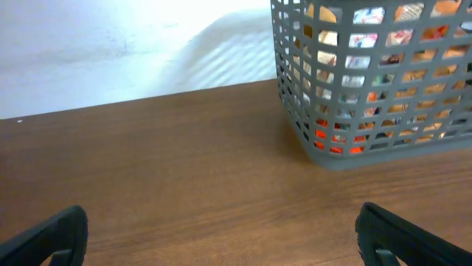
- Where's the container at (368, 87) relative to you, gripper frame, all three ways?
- Right: 14.9 centimeters, up: 0.1 centimeters, forward: 19.1 centimeters.
